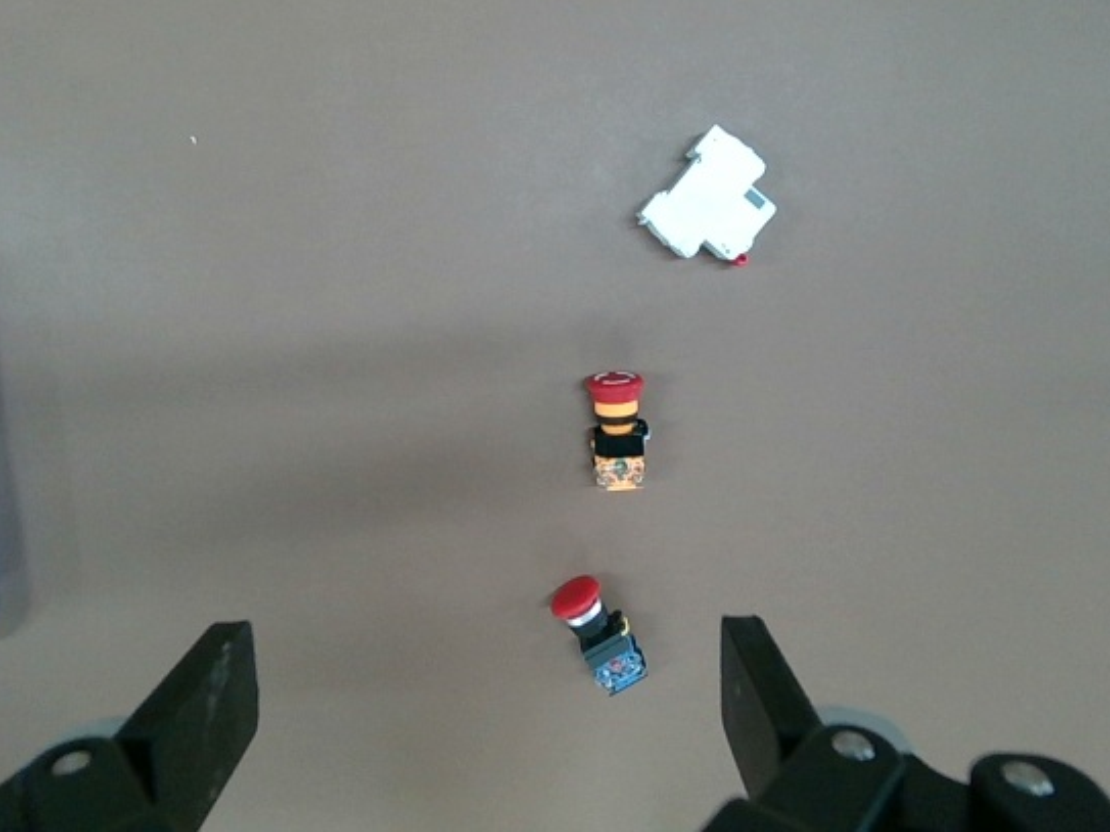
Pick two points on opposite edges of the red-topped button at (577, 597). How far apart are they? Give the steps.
Physical size ~ 3.5 cm
Opposite edges: (558, 617), (594, 581)
Apparent size = sqrt((594 - 558)**2 + (617 - 581)**2) = 51 px
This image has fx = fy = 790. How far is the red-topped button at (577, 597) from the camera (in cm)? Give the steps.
Distance = focal length * physical size / apparent size = 790 * 3.5 / 51 = 54.2 cm
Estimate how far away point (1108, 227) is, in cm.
53.9
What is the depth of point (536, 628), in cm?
58.0
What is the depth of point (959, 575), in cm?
57.3
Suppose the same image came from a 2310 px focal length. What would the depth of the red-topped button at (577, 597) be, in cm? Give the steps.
Distance = focal length * physical size / apparent size = 2310 * 3.5 / 51 = 158.5 cm
